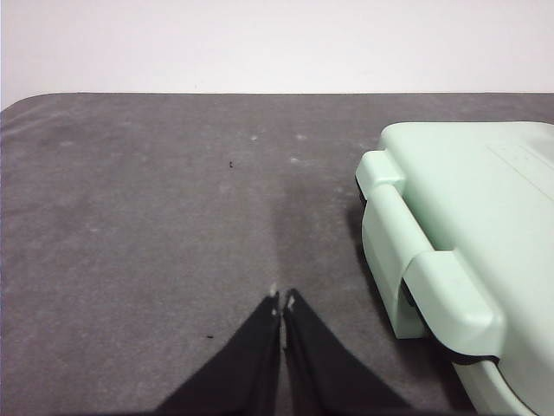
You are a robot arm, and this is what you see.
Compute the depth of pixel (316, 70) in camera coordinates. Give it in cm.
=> 67.7 cm
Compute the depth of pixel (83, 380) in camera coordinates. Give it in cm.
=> 22.5 cm
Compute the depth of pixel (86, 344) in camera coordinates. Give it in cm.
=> 24.5 cm
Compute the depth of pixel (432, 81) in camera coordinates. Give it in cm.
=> 71.0 cm
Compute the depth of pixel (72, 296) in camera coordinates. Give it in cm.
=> 27.7 cm
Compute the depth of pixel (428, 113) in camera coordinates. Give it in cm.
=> 61.8 cm
